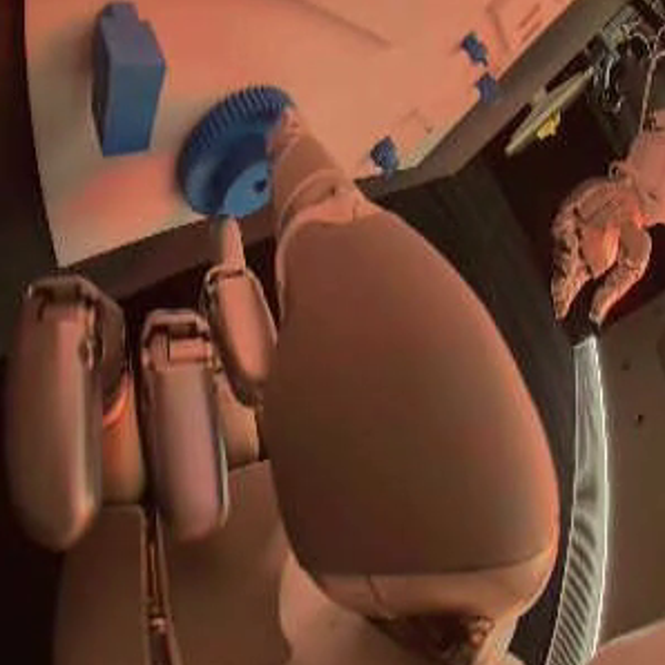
Pick the farther one: the gear @ column 235, row 150 or the blue block @ column 126, row 74. Reply in plain English.
Answer: Of the gear @ column 235, row 150 and the blue block @ column 126, row 74, the one sitting further away is the gear.
Where along the depth axis is the spot at pixel column 224, row 74, counting from the camera, in millimetres? Reply in plain English.
Answer: The camera depth at the spot at pixel column 224, row 74 is 84 mm.
Estimate depth: the spot at pixel column 293, row 52. In millimetres, please. Reply in plain English.
Answer: The estimated depth of the spot at pixel column 293, row 52 from the camera is 94 mm.
